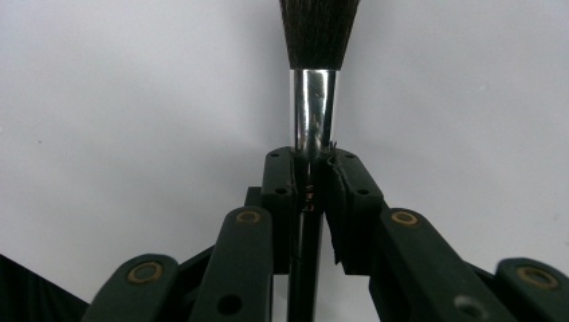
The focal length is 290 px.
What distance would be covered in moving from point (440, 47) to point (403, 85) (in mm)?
19

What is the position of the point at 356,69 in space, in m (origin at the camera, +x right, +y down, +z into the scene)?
(0.028, -0.035, 0.113)

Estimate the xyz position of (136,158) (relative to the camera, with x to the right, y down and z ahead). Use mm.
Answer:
(-63, -1, 125)

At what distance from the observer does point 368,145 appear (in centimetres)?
12.1

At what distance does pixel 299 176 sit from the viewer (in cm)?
8.5

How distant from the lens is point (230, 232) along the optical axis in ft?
0.200

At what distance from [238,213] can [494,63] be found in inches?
4.45

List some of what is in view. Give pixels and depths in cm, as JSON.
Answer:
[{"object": "dark bristles", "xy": [318, 30], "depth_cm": 7.1}, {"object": "makeup brush", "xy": [316, 101], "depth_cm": 7.7}]

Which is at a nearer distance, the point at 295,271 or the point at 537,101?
the point at 295,271

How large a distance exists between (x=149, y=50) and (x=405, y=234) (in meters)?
0.110

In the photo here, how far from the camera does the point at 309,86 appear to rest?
77 mm

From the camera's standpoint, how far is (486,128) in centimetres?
11.8

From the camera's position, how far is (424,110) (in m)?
0.117

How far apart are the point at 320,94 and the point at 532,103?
9.7 centimetres

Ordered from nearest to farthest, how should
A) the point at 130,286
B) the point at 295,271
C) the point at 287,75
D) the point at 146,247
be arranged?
1. the point at 130,286
2. the point at 295,271
3. the point at 287,75
4. the point at 146,247

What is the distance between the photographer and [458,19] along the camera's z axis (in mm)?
107

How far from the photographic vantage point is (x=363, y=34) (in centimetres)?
10.9

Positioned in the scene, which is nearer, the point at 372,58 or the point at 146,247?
the point at 372,58
